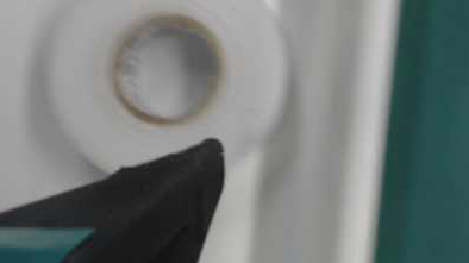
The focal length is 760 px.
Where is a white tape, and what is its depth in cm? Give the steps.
Pixel: (169, 61)
Edges: (50, 70), (284, 54)
Size in pixels = √((284 − 50)² + (70 − 54)²) = 235 px
Real size ≈ 7.7 cm
Distance from the camera = focal length × real size / size in pixels = 760 × 7.7 / 235 = 24.9 cm
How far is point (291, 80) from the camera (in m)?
0.27
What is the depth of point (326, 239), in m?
0.24
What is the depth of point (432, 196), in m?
0.26
